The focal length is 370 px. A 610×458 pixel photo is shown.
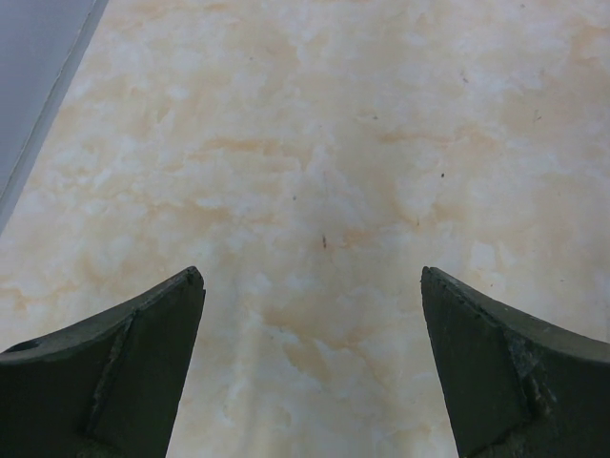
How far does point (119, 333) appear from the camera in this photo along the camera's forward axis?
0.086 m

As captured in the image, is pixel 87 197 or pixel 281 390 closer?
pixel 281 390

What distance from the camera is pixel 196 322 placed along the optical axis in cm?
14.2

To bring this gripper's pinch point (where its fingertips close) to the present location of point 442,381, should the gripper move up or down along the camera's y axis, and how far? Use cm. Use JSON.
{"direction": "down", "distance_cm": 3.2}

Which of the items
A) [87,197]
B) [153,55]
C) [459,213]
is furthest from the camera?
[153,55]

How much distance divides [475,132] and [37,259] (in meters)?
0.287

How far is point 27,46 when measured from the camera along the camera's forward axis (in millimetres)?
300

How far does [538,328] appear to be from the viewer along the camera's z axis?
0.281 ft

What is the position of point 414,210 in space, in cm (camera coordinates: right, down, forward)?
(6.2, -1.1, 22.0)

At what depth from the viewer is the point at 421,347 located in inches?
7.62

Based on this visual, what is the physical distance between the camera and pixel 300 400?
19.0 centimetres

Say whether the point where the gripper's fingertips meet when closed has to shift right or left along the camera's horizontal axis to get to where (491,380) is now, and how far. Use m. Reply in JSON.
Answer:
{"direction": "right", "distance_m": 0.044}

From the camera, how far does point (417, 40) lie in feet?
0.869

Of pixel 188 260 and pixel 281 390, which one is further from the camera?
pixel 188 260

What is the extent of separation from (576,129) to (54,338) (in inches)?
11.04

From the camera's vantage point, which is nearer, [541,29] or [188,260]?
[188,260]

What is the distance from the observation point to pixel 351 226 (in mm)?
220

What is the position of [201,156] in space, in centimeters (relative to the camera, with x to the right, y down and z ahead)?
(-7.2, -4.8, 24.6)

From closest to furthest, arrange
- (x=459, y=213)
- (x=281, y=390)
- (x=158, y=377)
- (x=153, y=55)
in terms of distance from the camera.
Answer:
(x=158, y=377)
(x=281, y=390)
(x=459, y=213)
(x=153, y=55)

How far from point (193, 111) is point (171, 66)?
0.156 feet

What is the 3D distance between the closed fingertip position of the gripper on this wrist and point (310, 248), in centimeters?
6.9

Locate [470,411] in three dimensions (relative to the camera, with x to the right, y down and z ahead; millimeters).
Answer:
(45, 51, 103)

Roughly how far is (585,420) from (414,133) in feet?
0.663

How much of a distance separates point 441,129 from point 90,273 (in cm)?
23.7

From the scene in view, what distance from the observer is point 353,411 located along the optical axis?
18.6 centimetres

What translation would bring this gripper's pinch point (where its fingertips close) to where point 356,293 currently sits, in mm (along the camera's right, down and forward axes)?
(25, 16, 57)

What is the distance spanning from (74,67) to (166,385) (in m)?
0.283
